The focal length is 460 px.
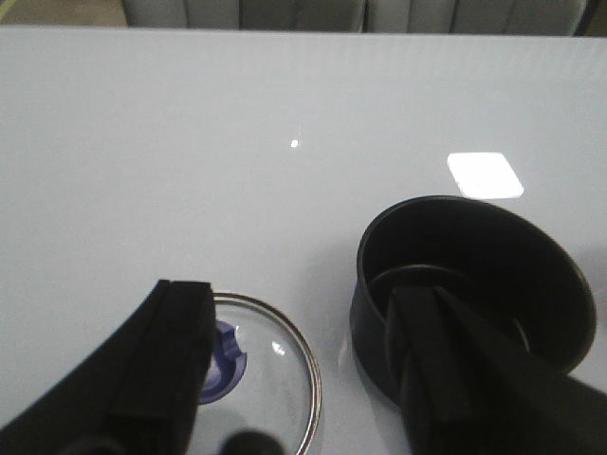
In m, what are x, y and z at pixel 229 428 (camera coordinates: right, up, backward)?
(-0.054, -0.161, -0.339)

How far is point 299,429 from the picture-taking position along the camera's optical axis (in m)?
0.34

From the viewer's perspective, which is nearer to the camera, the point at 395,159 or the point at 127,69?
the point at 395,159

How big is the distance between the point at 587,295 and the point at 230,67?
566 millimetres

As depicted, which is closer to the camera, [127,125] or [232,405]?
[232,405]

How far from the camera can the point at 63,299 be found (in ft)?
1.33

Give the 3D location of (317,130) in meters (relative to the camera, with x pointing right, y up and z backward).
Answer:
(0.017, 0.101, -0.615)

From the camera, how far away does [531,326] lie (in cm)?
38.7

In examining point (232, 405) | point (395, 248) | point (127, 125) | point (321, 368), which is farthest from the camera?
point (127, 125)

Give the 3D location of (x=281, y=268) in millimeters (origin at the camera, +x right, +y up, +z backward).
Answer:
(-22, -60, -445)

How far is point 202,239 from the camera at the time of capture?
1.527 feet

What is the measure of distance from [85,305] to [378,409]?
25.8 centimetres

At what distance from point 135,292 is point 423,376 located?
377 mm

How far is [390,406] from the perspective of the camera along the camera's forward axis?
360mm

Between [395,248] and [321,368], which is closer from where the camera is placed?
[321,368]

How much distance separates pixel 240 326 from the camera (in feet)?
1.30

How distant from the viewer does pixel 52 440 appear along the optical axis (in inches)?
2.50

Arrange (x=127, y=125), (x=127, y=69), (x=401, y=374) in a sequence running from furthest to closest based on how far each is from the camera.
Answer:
(x=127, y=69)
(x=127, y=125)
(x=401, y=374)

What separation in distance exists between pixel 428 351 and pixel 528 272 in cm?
34.1

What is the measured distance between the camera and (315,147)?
58.7 cm

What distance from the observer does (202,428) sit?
33.8cm

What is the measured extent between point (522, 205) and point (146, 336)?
53.1 centimetres

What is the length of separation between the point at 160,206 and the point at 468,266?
315mm
